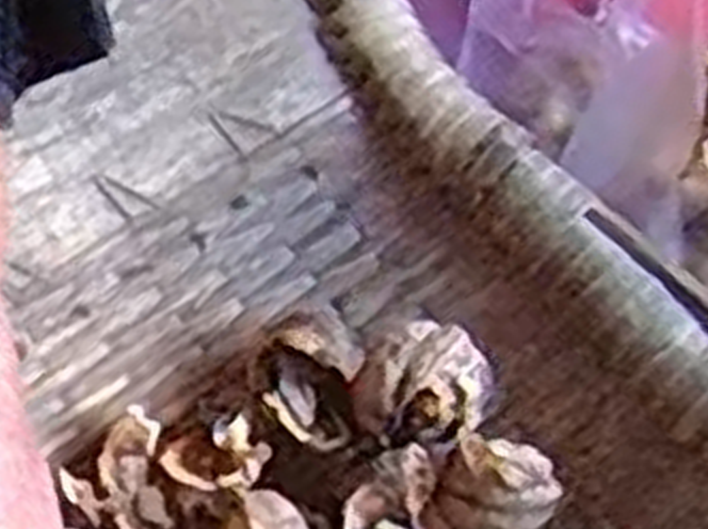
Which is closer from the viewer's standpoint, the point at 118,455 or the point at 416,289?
the point at 118,455

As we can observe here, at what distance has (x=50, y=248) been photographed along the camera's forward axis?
33.7 cm

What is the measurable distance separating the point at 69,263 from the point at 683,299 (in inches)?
6.03

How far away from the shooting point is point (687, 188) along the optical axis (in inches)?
17.20

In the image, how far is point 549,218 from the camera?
364 mm

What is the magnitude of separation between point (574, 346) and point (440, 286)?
38 millimetres

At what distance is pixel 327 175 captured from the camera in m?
0.374

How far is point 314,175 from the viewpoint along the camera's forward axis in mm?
373

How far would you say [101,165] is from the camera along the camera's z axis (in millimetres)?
348

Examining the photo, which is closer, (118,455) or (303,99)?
(118,455)

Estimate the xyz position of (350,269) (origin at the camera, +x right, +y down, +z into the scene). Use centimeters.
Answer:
(-0.1, 0.1, 37.5)

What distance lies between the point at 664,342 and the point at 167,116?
0.137 m

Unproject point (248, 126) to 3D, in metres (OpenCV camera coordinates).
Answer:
(-0.027, -0.035, 0.365)

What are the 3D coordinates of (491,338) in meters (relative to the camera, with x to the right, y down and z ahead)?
(0.036, 0.019, 0.372)

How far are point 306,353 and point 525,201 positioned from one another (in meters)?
0.072

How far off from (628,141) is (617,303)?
0.096 meters

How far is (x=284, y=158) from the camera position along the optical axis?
0.369m

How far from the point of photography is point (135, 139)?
35.4 centimetres

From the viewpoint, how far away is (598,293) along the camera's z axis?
0.359 meters

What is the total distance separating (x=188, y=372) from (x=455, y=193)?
8.3cm
